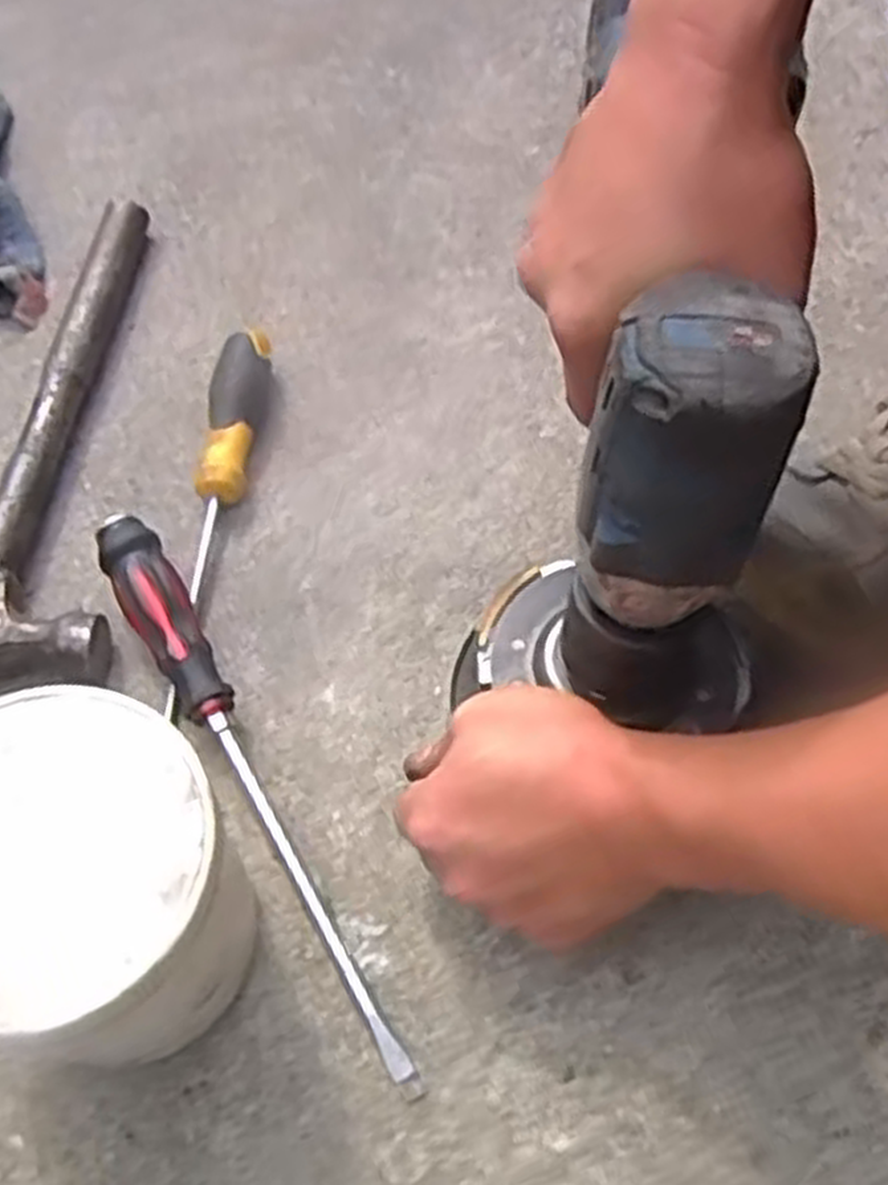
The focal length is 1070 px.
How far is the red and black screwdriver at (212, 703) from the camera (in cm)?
49.1
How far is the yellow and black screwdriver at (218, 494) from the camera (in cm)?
56.9
